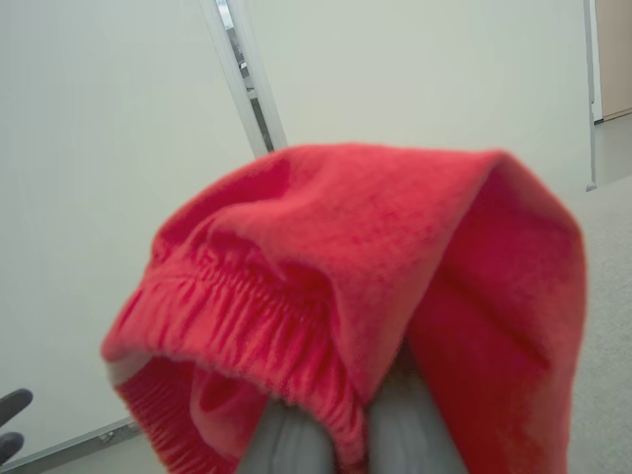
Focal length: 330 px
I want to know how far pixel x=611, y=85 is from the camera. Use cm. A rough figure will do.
about 214 cm
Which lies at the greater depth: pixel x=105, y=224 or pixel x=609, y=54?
pixel x=609, y=54
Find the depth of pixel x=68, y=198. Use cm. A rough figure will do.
about 74 cm
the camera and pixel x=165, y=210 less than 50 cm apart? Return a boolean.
false
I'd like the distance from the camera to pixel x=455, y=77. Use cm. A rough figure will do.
about 81 cm
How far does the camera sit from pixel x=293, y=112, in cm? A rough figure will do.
about 77 cm
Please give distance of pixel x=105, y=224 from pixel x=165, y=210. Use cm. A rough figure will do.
about 13 cm
